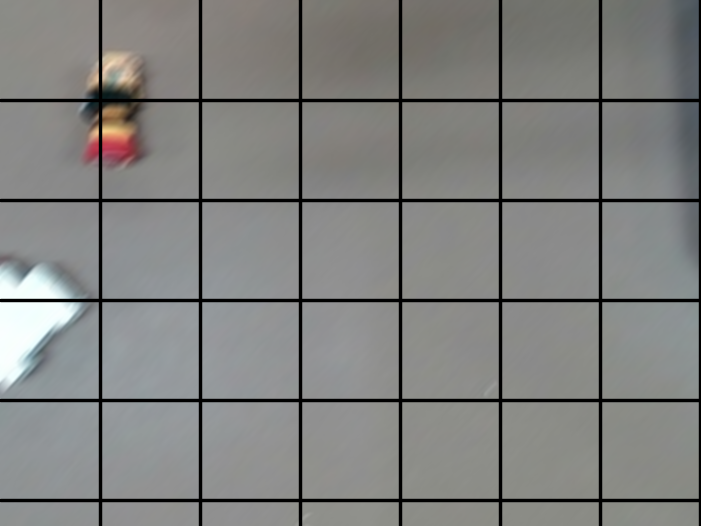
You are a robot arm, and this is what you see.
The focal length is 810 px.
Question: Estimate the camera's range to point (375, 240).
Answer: 611 millimetres

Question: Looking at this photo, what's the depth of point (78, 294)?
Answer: 582 millimetres

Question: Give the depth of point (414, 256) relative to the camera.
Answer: 615 millimetres

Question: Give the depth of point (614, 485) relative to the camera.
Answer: 631 millimetres

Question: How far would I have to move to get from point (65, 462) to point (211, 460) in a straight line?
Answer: 106 millimetres

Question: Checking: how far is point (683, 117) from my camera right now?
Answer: 647 millimetres

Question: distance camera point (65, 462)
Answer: 578 millimetres

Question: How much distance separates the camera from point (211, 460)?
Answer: 592 millimetres

